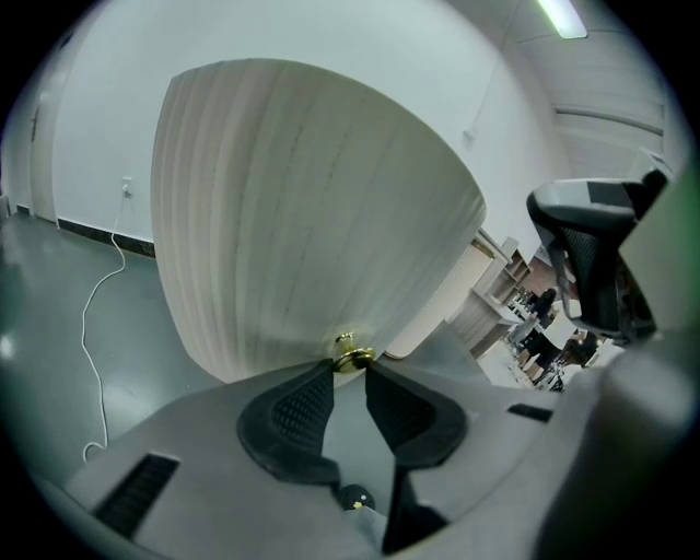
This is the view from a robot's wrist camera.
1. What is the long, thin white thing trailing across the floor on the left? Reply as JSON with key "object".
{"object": "cable"}
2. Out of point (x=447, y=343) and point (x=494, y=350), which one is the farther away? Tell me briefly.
It's point (x=494, y=350).
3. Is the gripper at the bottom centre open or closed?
The gripper is partly open, with a gap between its black fingers.
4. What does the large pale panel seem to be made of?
It seems to be made of wood or a wood-look laminate.
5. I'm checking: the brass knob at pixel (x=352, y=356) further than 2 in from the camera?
Yes
